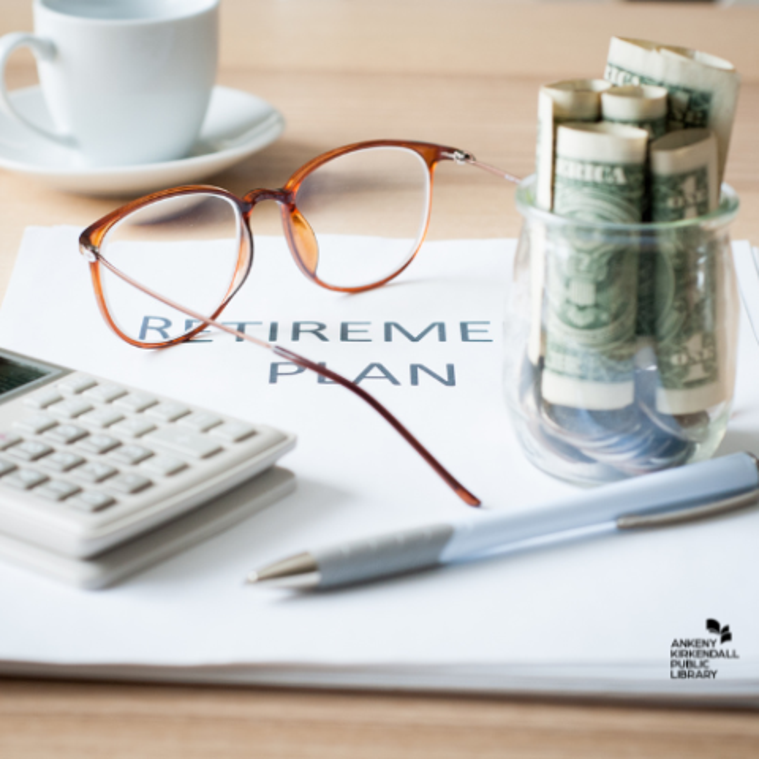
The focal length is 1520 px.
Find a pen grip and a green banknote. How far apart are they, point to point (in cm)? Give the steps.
Pen grip: pixel (381, 555), depth ≈ 33.2 cm
Green banknote: pixel (593, 266), depth ≈ 34.1 cm
Offset across the image ≈ 8.0 cm
Depth offset = 34.1 − 33.2 = 0.9 cm
Distance = √(offset across the image² + depth offset²) = √(8.0² + 0.9²) = 8.1 cm
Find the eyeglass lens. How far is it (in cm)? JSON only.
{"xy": [169, 263], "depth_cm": 50.4}
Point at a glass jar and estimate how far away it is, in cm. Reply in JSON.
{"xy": [622, 342], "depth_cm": 34.4}
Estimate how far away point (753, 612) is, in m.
0.33
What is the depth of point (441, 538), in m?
0.34
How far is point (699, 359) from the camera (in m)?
0.35
